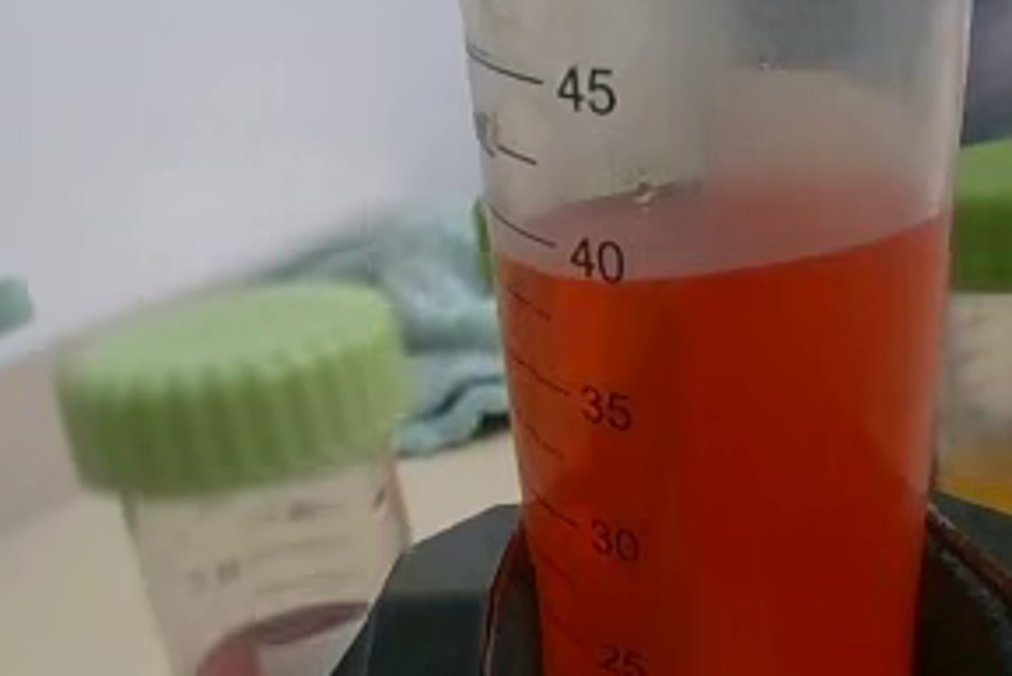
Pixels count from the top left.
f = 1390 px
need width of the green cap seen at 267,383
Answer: 3.4 cm
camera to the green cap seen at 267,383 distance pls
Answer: 13.0 cm
